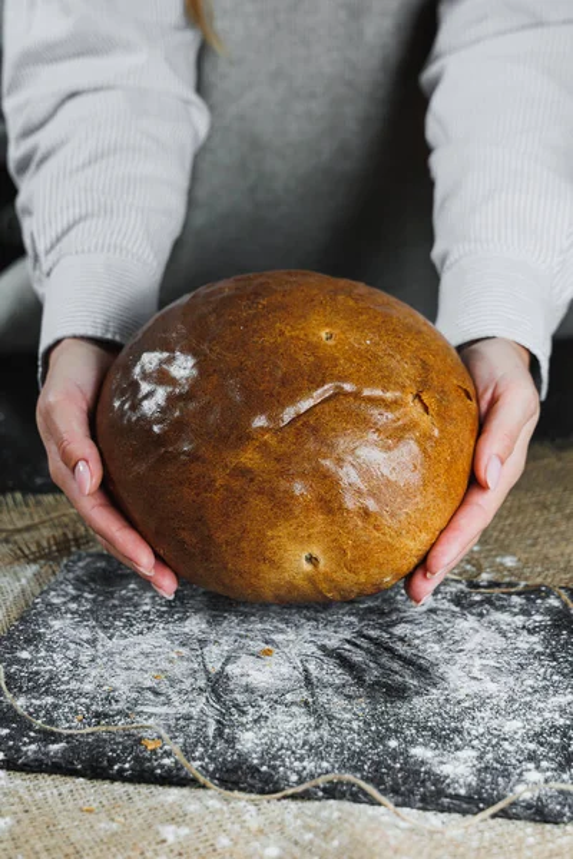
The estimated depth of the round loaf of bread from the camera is 34 inches.
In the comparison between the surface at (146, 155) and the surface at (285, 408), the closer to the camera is the surface at (285, 408).
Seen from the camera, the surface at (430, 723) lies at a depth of 34 inches.
